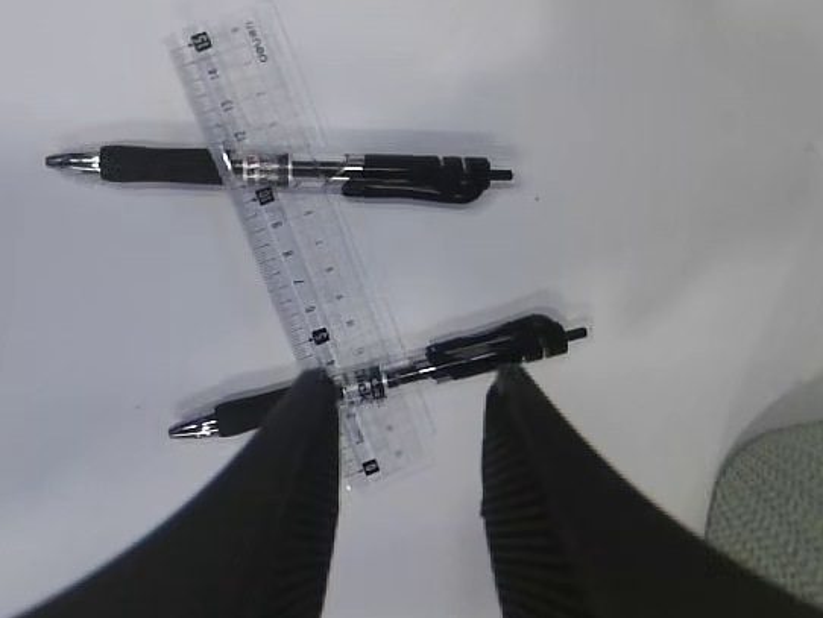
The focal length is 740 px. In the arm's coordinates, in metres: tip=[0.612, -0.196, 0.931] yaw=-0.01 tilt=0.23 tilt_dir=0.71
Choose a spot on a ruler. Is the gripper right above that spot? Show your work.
Ruler: pixel (299, 240)
Where the gripper would land: (330, 203)
Error right in the image ≈ -0.011 m
Error up in the image ≈ -0.012 m
Image right, in the arm's axes = (cos(yaw), sin(yaw)) = (cos(-0.01), sin(-0.01)) = (1.000, -0.010)
Image up, in the arm's axes = (-sin(yaw), cos(yaw)) = (0.010, 1.000)
Move = error right × image right + error up × image up = -0.011 × (1.000, -0.010) + (-0.012) × (0.010, 1.000) = (-0.011, -0.012) m
Goal = tip + move = (0.612, -0.196) + (-0.011, -0.012) = (0.601, -0.208) m
Length of the move = √((-0.011)² + (-0.012)²) = 0.016 m
Lined up (within 0.02 m)? 0.016 < 0.02, so yes
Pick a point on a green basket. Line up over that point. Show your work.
Green basket: pixel (816, 507)
Where the gripper would land: (330, 203)
Error right in the image ≈ 0.144 m
Error up in the image ≈ -0.089 m
Image right, in the arm's axes = (cos(yaw), sin(yaw)) = (cos(-0.01), sin(-0.01)) = (1.000, -0.010)
Image up, in the arm's axes = (-sin(yaw), cos(yaw)) = (0.010, 1.000)
Move = error right × image right + error up × image up = 0.144 × (1.000, -0.010) + (-0.089) × (0.010, 1.000) = (0.143, -0.090) m
Goal = tip + move = (0.612, -0.196) + (0.143, -0.090) = (0.755, -0.286) m
Length of the move = √(0.143² + (-0.090)²) = 0.169 m
Lined up already (within 0.02 m)? 0.169 ≥ 0.02, so no
